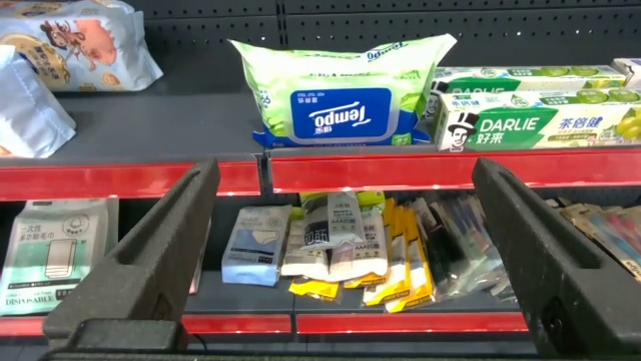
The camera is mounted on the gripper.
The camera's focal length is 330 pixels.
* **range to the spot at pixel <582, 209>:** 75.6cm.
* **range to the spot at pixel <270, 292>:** 69.4cm.
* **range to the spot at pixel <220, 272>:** 73.2cm.
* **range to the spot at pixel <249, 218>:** 77.7cm.
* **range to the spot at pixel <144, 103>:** 46.5cm.
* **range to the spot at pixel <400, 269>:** 65.1cm.
